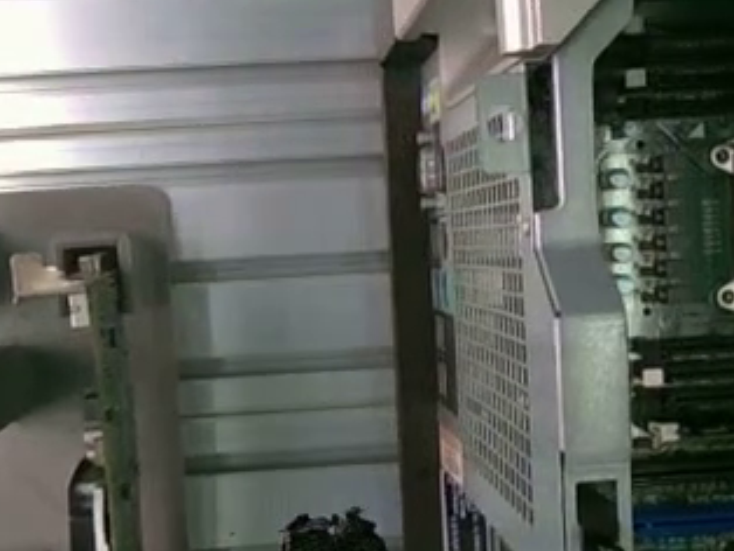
(1) Estimate the true distance between the point at column 419, row 173 and the point at column 412, row 75.
Solution: Roughly 3.9 cm.
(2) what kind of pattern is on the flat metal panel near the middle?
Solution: it has a grid of small holes punched through it.
(3) So how much further back is the point at column 723, row 215 than the point @ column 101, row 461, then?
Solution: Roughly 8.5 cm.
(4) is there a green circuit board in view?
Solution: yes, there is
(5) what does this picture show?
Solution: it's a close view of the open metal casing of some computer hardware on the right, with a ridged silvery surface and a thin green board on the left.
